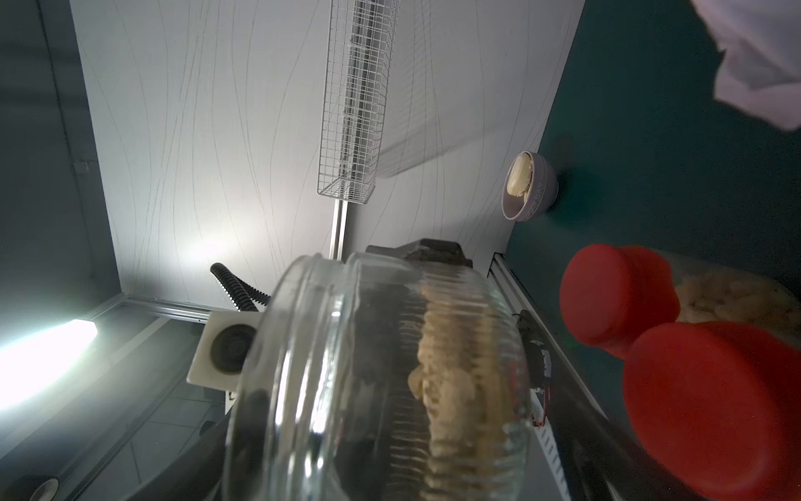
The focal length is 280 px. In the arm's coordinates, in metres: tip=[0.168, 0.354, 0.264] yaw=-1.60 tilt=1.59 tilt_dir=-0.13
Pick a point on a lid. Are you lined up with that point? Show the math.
Lid: pixel (618, 298)
Spot straight below the gripper: (731, 466)
Error right in the picture ≈ 0.022 m, ignoring height (the point only appears left of the landing spot because of the viewpoint)
Error up in the picture ≈ 0.078 m
Picture right, in the arm's axes = (cos(yaw), sin(yaw)) = (cos(-1.60), sin(-1.60)) = (-0.029, -1.000)
Picture up, in the arm's axes = (-sin(yaw), cos(yaw)) = (1.000, -0.029)
Move = error right × picture right + error up × picture up = 0.022 × (-0.029, -1.000) + 0.078 × (1.000, -0.029) = (0.077, -0.024) m
Target = tip + move = (0.168, 0.354) + (0.077, -0.024) = (0.245, 0.330) m
Distance to move = √(0.077² + (-0.024)²) = 0.081 m
Lined up (within 0.02 m)? 0.081 ≥ 0.02, so no
